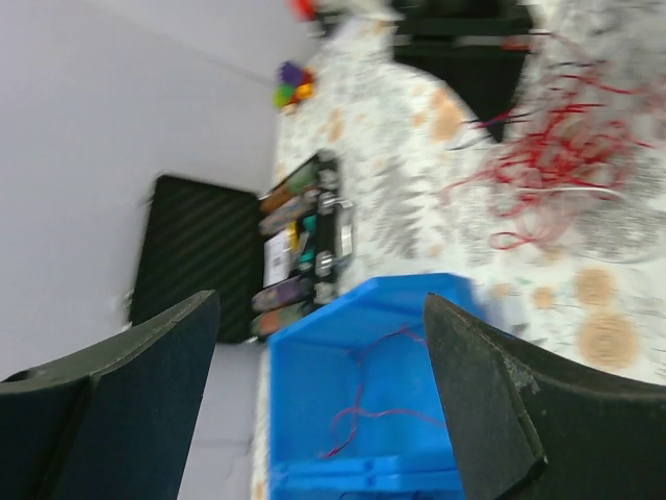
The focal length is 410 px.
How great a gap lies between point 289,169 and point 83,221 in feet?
1.269

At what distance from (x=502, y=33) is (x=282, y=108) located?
26.17 inches

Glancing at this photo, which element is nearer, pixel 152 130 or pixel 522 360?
pixel 522 360

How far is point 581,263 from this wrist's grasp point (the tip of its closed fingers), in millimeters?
263

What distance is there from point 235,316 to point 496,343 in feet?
2.219

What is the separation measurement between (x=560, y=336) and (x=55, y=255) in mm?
708

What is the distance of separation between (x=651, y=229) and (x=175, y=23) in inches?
35.51

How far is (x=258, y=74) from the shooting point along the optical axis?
3.169 ft

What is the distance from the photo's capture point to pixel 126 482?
82 mm

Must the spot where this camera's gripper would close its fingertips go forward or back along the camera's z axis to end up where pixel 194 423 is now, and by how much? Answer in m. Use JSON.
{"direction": "back", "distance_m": 0.025}

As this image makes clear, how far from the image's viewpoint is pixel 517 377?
3.11 inches

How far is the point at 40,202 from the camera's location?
66.1 cm

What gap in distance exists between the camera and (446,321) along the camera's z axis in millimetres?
123

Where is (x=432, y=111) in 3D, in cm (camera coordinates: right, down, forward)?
(13.3, -17.4, 50.1)

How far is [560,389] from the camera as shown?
0.218 feet

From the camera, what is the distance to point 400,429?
0.435m

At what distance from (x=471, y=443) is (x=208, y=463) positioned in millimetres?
693

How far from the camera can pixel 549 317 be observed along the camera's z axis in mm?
329

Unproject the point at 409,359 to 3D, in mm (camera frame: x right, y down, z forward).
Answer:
(93, 116, 446)

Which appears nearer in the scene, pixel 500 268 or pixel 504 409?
pixel 504 409

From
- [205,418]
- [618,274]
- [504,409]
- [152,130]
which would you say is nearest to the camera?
[504,409]

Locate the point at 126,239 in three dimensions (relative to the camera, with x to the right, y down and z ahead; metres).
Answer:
(-0.352, -0.026, 0.721)

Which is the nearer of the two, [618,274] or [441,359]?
[441,359]

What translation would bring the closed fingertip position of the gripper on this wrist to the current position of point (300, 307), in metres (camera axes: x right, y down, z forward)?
(-0.034, 0.060, 0.443)

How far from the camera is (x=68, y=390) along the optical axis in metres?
0.063

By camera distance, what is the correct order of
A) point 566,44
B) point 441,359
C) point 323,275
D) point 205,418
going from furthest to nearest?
point 205,418 > point 323,275 > point 566,44 > point 441,359

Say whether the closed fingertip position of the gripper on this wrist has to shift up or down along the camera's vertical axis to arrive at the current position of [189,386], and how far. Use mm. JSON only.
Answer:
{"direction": "down", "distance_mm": 21}
